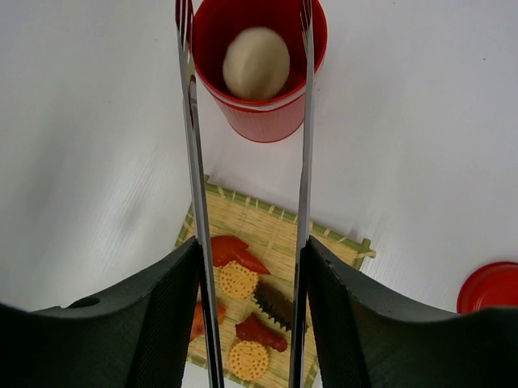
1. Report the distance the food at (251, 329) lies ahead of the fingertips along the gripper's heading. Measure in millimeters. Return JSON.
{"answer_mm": 36}
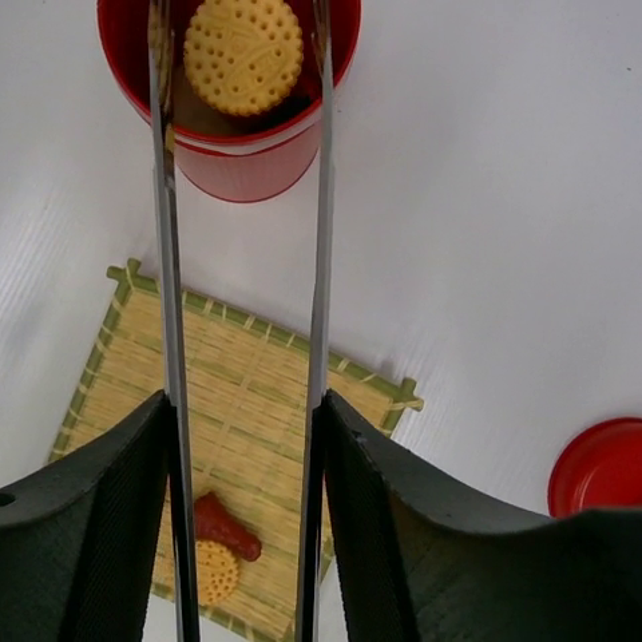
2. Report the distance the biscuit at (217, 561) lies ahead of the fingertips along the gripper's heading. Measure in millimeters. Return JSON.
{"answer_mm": 27}
